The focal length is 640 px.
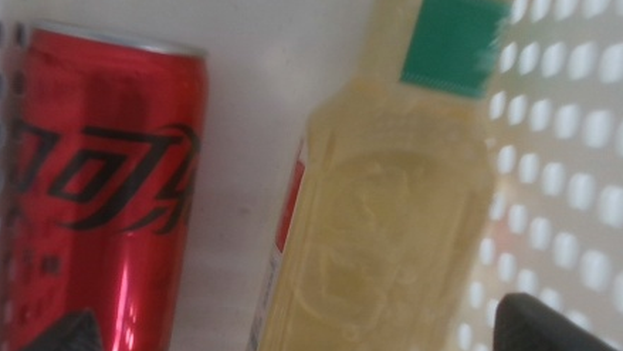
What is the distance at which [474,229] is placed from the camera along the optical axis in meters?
0.217

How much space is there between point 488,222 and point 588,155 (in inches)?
2.15

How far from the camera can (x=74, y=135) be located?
0.623 feet

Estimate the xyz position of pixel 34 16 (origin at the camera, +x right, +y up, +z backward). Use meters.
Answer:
(-0.095, 0.054, -0.218)

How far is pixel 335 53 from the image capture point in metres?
0.239

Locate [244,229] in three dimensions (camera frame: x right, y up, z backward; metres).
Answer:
(-0.026, -0.021, -0.250)

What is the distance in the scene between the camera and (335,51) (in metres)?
0.238

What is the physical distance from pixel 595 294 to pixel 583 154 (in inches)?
1.44

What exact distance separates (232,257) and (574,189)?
0.132 meters

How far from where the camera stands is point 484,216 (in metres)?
0.216

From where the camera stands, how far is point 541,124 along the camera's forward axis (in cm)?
19.3

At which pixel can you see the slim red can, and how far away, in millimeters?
(105, 202), 194 millimeters

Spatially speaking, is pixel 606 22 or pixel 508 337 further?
pixel 606 22

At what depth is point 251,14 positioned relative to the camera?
0.237 metres

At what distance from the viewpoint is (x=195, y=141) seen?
0.211 meters

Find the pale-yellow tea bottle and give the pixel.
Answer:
(398, 216)

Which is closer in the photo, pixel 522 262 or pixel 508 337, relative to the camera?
pixel 508 337

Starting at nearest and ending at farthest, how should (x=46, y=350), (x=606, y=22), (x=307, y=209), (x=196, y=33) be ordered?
(x=46, y=350)
(x=606, y=22)
(x=307, y=209)
(x=196, y=33)

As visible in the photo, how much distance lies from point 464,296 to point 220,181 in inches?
3.89
